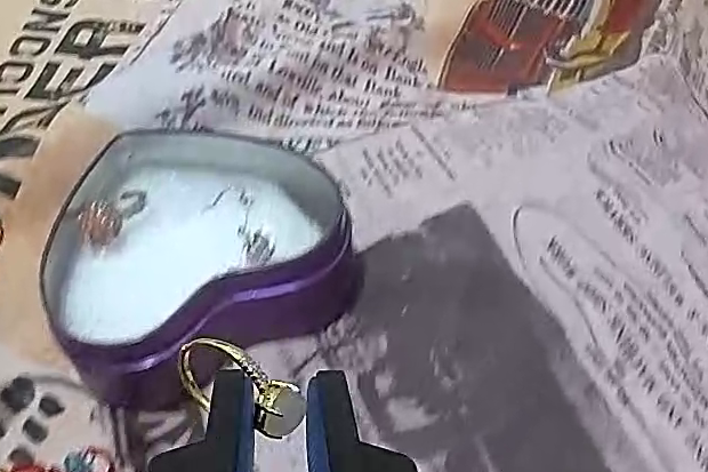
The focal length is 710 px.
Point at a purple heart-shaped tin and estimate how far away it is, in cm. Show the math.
Location: (210, 255)
Endpoints: (48, 323), (329, 175)
Apparent size = sqrt((329 - 48)^2 + (323 - 175)^2) = 318 px
Real size ≈ 10.0 cm
Distance = focal length * real size / apparent size = 710 * 10.0 / 318 = 22.3 cm
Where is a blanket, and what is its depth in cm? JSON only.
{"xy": [633, 266], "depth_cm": 21.8}
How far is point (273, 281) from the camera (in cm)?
20.8
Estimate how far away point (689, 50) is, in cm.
34.2
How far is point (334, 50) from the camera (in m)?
0.315
